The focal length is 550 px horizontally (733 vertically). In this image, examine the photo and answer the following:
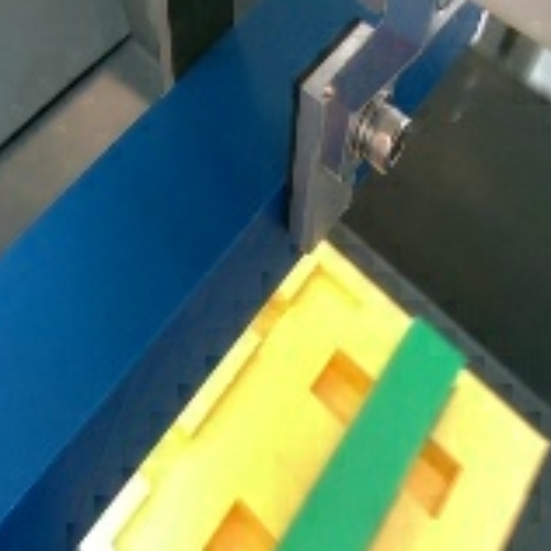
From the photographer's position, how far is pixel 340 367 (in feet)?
1.285

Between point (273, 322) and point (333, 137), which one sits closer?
point (333, 137)

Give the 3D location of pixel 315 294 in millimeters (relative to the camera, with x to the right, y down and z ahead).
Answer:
(29, 11, 404)

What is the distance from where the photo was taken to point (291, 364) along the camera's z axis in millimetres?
377

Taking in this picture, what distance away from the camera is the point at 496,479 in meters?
0.348

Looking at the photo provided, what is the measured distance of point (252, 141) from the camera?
0.481ft

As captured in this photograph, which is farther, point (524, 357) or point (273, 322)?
point (524, 357)

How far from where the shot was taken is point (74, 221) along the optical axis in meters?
0.135

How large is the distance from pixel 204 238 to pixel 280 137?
31mm

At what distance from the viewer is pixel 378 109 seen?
12.1 centimetres

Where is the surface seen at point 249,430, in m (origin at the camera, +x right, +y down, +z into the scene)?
(-0.017, 0.076, 0.354)

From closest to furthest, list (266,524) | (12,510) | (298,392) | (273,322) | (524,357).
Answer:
(12,510), (266,524), (298,392), (273,322), (524,357)

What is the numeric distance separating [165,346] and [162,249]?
0.018 meters

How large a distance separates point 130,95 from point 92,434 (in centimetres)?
45.3

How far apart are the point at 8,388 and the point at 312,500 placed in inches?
8.59

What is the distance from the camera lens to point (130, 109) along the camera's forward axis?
52.1cm

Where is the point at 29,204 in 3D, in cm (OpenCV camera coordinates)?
(-21.9, -4.8, 46.5)

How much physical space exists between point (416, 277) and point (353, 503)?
0.188m

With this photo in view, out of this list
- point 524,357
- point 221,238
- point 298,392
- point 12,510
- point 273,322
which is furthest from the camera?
point 524,357

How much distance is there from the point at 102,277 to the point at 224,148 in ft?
0.138

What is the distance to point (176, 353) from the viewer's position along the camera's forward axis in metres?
0.133

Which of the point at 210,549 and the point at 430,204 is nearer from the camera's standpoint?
the point at 210,549

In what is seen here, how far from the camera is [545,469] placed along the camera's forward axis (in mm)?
412
